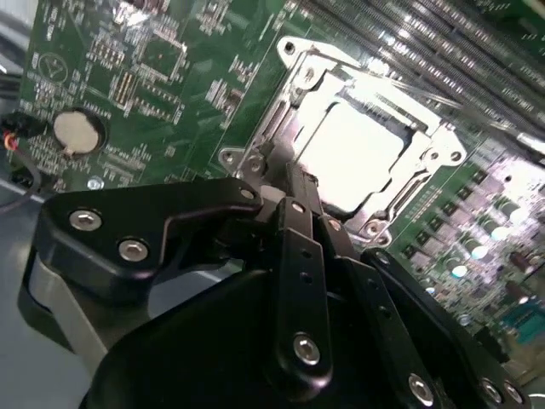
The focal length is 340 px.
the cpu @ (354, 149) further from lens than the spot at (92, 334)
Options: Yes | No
Yes
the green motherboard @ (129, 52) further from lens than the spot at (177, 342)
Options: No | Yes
Yes
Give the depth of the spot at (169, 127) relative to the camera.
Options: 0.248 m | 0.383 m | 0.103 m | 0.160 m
0.160 m
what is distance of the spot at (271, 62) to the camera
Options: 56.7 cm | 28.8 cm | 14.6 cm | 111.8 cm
14.6 cm
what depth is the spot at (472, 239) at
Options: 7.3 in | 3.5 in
7.3 in
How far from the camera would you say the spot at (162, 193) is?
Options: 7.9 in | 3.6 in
3.6 in
